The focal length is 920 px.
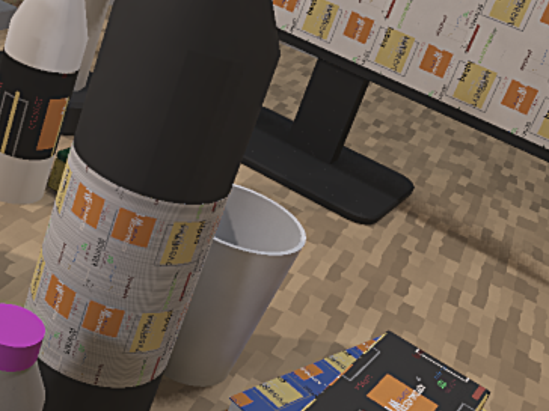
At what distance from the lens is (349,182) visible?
0.975 m

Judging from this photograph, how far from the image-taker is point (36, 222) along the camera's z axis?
2.290ft

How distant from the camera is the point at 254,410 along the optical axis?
0.574 metres

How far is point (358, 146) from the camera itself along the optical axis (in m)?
1.121

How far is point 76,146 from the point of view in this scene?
46.3 centimetres

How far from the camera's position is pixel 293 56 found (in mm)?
1396

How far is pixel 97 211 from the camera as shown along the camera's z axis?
1.490 ft
